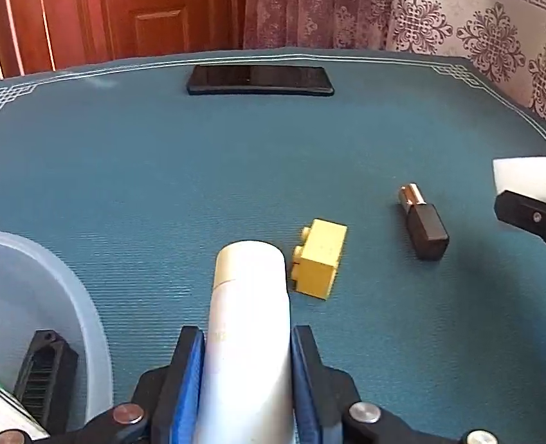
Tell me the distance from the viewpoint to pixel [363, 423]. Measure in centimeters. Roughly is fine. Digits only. 7
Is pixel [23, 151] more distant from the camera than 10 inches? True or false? True
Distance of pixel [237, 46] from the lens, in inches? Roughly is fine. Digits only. 49
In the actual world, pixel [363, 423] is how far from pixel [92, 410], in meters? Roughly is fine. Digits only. 0.12
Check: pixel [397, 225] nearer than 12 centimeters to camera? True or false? False
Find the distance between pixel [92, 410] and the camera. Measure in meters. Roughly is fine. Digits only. 0.13
